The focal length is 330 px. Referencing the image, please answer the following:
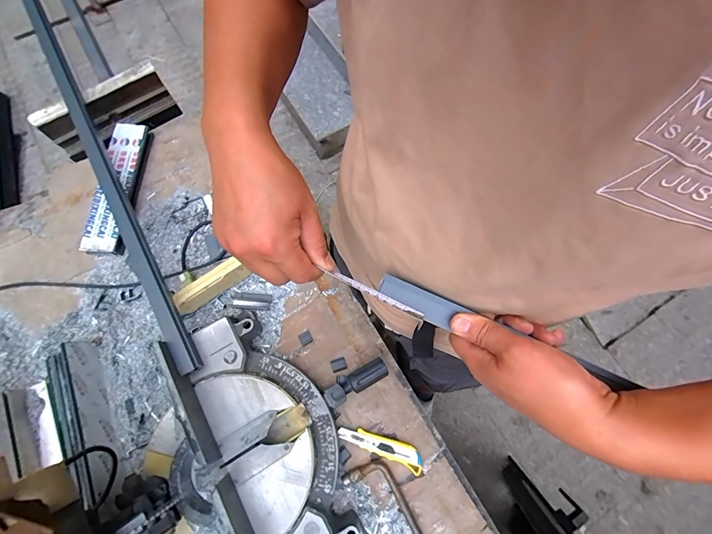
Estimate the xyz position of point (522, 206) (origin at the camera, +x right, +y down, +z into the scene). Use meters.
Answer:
(0.112, -0.041, 0.224)

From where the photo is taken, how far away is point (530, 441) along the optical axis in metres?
1.271

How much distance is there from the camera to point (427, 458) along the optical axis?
25.35 inches

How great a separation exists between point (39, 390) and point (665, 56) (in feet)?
3.189

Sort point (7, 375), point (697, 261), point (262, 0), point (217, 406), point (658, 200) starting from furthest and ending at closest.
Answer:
point (7, 375) → point (217, 406) → point (262, 0) → point (697, 261) → point (658, 200)

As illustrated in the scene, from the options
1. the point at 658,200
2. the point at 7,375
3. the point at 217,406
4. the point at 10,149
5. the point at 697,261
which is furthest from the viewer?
the point at 10,149

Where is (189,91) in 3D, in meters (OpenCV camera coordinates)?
(-0.929, -0.982, 1.862)

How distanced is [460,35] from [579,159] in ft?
0.324

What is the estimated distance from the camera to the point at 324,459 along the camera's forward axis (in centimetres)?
59.8

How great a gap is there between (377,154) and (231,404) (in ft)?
1.724

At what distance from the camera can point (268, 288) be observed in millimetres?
743

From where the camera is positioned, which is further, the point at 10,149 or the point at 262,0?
the point at 10,149

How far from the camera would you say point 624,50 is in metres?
0.150

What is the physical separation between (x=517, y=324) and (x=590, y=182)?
7.08 inches

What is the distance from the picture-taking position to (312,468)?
1.906ft

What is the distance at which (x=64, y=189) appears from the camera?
795 mm

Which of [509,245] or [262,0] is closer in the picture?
[509,245]

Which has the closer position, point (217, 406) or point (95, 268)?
point (217, 406)

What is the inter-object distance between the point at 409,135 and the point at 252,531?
0.647m

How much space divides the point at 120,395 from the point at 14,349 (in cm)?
26.6

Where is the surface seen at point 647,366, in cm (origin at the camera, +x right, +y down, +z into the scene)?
(120.0, 41.2, 137.3)

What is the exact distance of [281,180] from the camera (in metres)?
0.282

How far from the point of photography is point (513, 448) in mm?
1262
